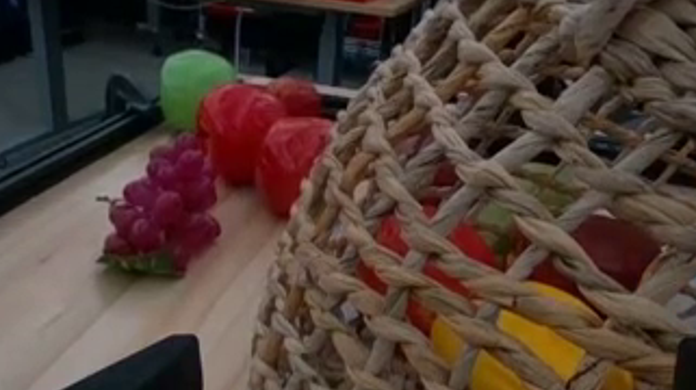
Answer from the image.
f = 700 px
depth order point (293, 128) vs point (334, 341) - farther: point (293, 128)
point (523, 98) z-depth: 16.5 cm
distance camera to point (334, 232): 21.9 cm
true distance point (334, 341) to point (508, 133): 8.3 cm
